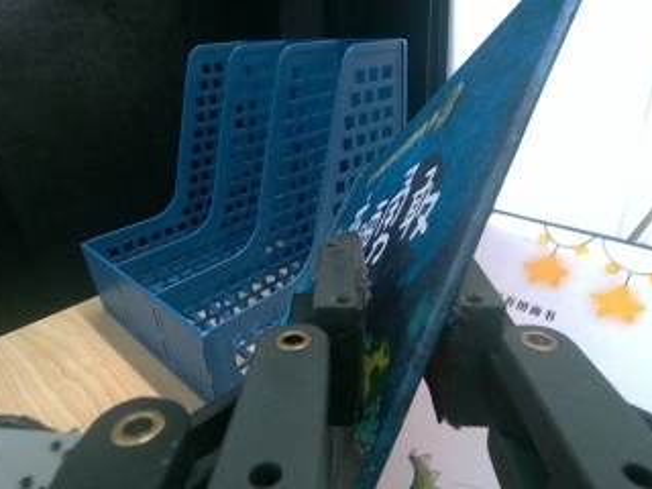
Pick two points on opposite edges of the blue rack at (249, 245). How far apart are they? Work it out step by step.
Actual size ≈ 34.9 cm
Opposite edges: (141, 339), (327, 42)
Size in pixels = √((327 - 141)² + (339 - 42)²) = 350 px
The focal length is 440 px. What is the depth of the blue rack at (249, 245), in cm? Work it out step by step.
Depth = focal length · actual size / size in pixels = 440 · 34.9 / 350 = 43.9 cm
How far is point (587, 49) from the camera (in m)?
1.445
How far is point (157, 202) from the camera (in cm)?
129.7
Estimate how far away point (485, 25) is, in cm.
150.0
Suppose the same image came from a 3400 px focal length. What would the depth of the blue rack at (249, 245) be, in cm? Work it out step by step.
Depth = focal length · actual size / size in pixels = 3400 · 34.9 / 350 = 339.0 cm
